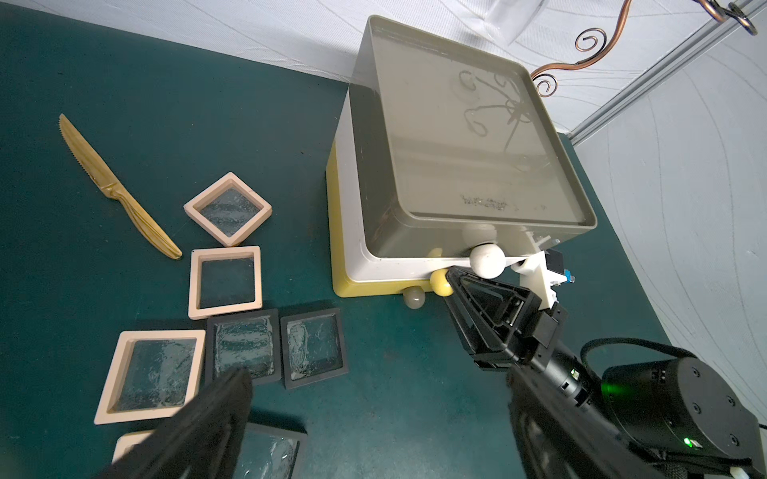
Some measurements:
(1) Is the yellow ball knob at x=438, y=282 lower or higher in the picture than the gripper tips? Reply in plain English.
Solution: In the picture, the yellow ball knob at x=438, y=282 appears higher than the gripper tips.
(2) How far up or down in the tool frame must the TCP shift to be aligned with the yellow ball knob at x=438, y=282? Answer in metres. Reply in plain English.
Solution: The up/down offset of the yellow ball knob at x=438, y=282 from the tool axis, in the gripper's frame, is 0.08 metres down.
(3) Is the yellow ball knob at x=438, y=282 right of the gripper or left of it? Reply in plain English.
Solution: To reach the yellow ball knob at x=438, y=282, the hand has to go right.
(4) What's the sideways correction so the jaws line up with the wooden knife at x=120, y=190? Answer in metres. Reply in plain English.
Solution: The lateral offset of the wooden knife at x=120, y=190 from the gripper fingertips is 0.30 metres left.
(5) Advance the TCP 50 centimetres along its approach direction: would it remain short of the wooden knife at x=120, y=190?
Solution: No
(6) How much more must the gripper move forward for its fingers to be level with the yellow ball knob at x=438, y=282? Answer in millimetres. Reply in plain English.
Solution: The gripper's remaining advance to be level with the yellow ball knob at x=438, y=282 is 160 millimetres.
